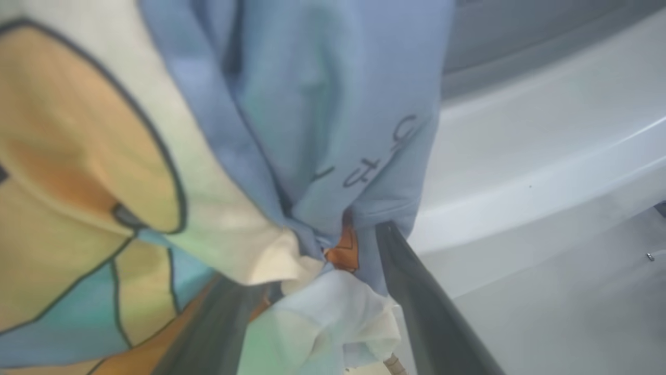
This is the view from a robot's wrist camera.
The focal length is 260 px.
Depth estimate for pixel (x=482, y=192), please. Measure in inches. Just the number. 4.8
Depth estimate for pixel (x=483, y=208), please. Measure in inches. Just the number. 5.0
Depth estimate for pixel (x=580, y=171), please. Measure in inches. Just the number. 4.5
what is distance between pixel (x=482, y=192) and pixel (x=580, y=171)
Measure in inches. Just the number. 1.7
